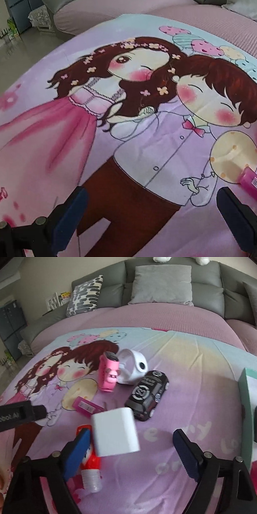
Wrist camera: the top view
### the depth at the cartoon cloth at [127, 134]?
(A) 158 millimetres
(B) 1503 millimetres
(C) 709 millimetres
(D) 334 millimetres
(A) 158 millimetres

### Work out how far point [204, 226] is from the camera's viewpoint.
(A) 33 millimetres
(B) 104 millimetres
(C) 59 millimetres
(B) 104 millimetres

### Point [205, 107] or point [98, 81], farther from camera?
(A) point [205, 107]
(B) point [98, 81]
(B) point [98, 81]

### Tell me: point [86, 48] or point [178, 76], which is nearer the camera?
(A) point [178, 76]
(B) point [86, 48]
(A) point [178, 76]

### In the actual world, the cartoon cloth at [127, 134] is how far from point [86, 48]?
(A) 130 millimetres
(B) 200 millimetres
(B) 200 millimetres

